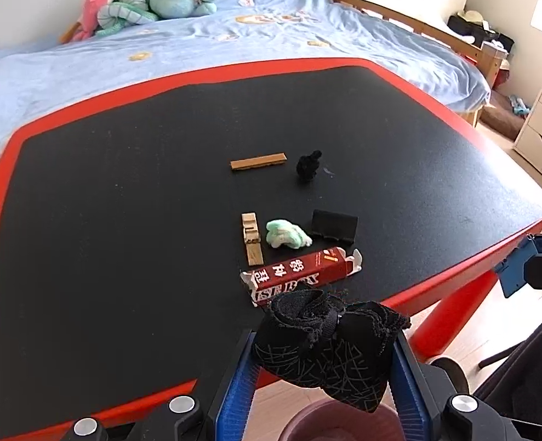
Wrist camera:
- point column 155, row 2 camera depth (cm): 110
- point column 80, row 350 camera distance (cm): 21
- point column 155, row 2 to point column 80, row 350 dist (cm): 136
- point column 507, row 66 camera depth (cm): 166
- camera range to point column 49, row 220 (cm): 31
